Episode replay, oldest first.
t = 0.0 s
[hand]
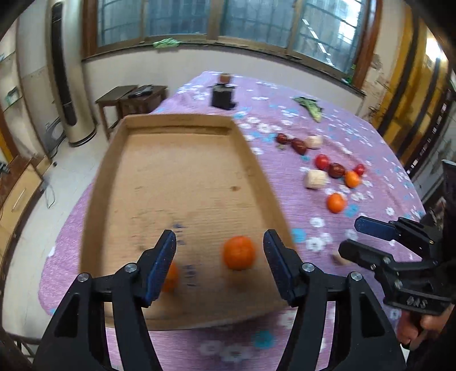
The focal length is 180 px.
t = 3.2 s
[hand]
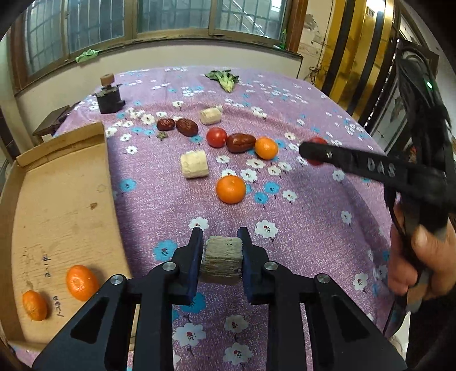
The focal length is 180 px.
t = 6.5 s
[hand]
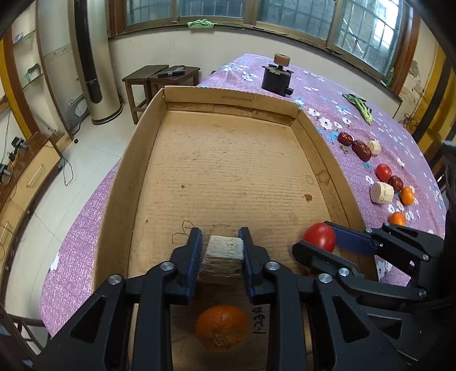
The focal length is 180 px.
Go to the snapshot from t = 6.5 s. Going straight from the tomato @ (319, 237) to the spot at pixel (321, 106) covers 34.7 cm.
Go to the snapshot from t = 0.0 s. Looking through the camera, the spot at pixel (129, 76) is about 123.5 cm away.
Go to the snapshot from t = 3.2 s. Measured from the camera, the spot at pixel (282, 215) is 19.8 cm away.
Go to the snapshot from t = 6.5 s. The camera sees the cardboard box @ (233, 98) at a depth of 22.0 cm.
